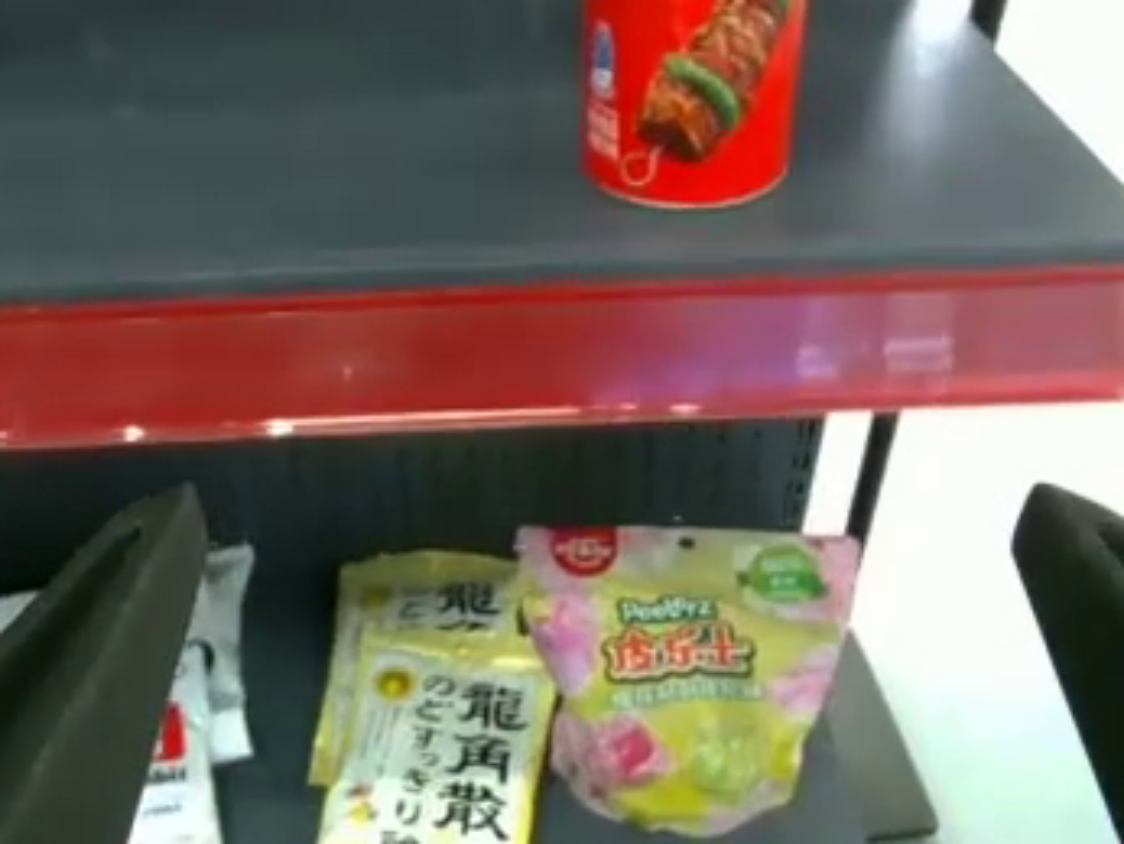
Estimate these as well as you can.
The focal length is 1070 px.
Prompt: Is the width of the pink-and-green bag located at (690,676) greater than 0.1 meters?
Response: Yes

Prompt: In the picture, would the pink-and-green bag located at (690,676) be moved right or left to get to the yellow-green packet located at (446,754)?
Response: left

